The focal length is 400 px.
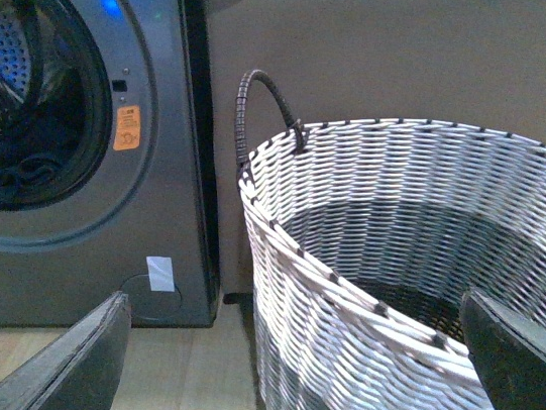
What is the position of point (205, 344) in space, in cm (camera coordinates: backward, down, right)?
(-67.0, 23.6, -11.4)

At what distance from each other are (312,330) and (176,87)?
311 millimetres

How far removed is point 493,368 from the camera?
3.41 inches

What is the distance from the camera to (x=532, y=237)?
0.445 meters

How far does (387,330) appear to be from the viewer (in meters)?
0.216

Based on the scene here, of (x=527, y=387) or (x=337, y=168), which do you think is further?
(x=337, y=168)

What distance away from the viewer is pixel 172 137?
1.574ft

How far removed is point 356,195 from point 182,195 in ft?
0.725

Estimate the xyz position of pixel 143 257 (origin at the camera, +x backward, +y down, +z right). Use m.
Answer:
(-0.564, 0.074, -0.184)

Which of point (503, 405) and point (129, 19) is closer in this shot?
point (503, 405)

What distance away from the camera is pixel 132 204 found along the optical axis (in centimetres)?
52.7

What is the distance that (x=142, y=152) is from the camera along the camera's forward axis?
489 mm

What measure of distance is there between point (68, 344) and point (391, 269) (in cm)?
52.8

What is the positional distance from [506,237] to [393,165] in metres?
0.148

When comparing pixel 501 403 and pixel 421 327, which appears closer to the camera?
pixel 501 403

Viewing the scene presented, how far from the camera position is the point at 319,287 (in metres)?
0.240

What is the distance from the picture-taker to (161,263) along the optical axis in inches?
22.34

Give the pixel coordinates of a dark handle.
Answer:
(279, 102)
